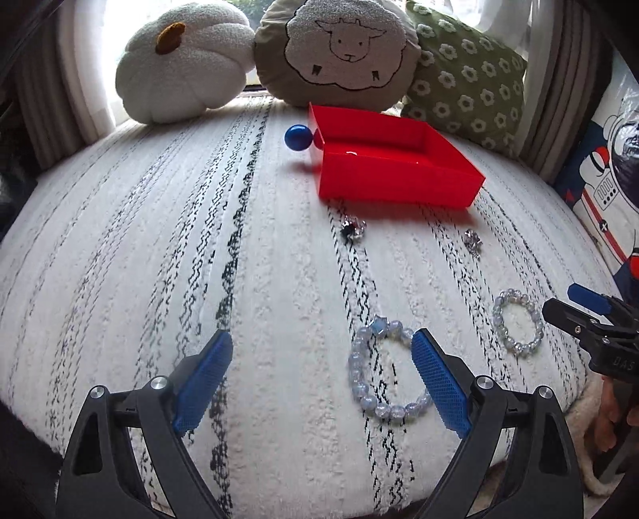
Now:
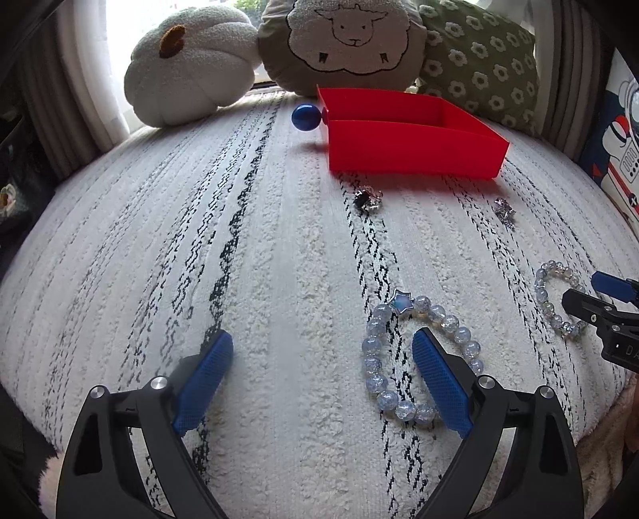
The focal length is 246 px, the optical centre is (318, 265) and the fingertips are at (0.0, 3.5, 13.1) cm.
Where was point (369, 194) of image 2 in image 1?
[355, 225]
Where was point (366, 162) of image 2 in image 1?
[353, 192]
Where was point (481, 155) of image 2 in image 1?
[457, 189]
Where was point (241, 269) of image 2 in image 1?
[243, 290]
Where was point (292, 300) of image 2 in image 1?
[290, 321]
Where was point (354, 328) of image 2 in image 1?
[341, 345]
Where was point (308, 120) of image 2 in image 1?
[299, 141]
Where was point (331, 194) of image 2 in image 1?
[320, 221]
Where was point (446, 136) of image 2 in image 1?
[429, 173]
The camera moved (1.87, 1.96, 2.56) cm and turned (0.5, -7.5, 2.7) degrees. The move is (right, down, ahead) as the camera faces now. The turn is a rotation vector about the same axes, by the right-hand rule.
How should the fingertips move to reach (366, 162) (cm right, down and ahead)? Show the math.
In image 1: (353, 192)
Lens distortion: too large to triangulate
Estimated depth ~ 21.0 cm
Right of the camera ~ 4.4 cm
Down from the camera ~ -9.5 cm
From the fingertips = (right, down, depth) - fingertips = (4.4, -9.5, 21.0) - (0.0, 3.5, 13.1) = (4.4, -13.0, 7.9) cm
Between the fingers? no
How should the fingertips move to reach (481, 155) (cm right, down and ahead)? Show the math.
In image 1: (457, 189)
Lens distortion: too large to triangulate
Estimated depth ~ 19.6 cm
Right of the camera ~ 16.9 cm
Down from the camera ~ -11.4 cm
From the fingertips = (right, down, depth) - fingertips = (16.9, -11.4, 19.6) - (0.0, 3.5, 13.1) = (16.9, -14.9, 6.5) cm
Between the fingers? no
